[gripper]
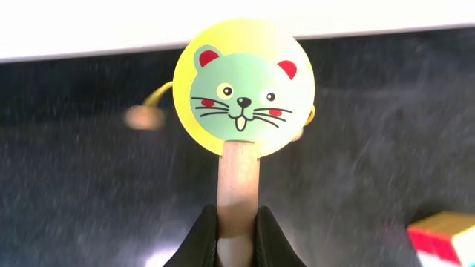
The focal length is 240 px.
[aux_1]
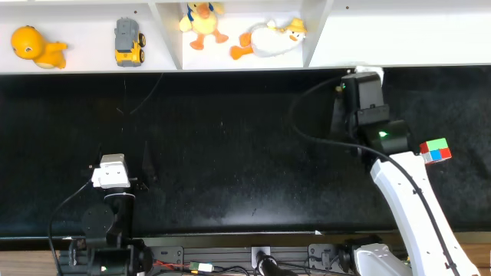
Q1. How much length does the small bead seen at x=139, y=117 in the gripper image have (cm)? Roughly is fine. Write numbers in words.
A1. four centimetres

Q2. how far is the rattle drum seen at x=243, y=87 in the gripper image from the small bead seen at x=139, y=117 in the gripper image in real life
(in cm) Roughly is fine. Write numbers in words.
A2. twenty centimetres

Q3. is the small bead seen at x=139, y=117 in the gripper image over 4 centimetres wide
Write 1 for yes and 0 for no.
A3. 0

